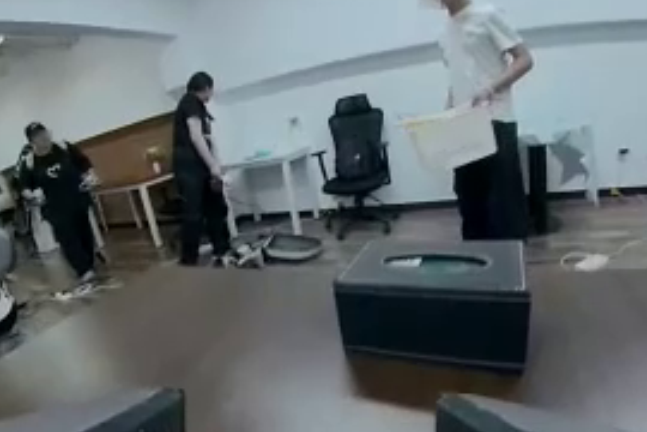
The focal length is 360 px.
The true width of the black box is 0.138 m.
The range from the camera to the black box is 0.363 m.
